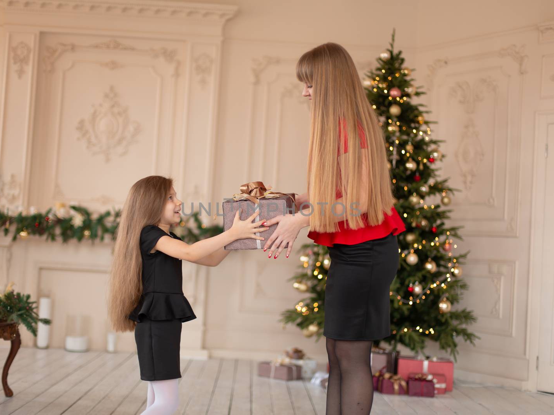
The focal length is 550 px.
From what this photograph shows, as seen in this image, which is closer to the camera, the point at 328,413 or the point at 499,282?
the point at 328,413

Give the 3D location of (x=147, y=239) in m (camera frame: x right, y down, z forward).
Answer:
(-0.50, 0.12, 2.13)

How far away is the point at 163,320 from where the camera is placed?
2.09 meters

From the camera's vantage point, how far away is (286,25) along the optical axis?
17.1ft

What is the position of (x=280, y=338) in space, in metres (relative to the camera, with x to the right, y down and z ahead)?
(0.03, 1.19, 5.03)

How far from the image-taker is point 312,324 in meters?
4.17

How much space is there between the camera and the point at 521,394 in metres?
4.14

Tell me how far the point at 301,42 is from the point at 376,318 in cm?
378

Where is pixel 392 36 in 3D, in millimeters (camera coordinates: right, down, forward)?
(871, -1290, 4172)

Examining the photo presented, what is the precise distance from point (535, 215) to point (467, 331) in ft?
3.53

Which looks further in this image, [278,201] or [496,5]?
[496,5]

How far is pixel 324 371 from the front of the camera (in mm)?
4517

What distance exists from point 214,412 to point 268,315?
1.92 meters

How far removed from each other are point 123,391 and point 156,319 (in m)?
1.74

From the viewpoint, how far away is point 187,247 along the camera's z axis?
6.80 ft

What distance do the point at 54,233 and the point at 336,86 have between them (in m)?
3.59

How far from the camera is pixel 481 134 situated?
4777 mm

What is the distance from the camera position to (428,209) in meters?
4.10

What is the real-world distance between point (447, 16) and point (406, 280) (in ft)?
8.42

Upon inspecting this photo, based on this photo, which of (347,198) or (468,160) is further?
(468,160)

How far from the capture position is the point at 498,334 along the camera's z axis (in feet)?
14.8
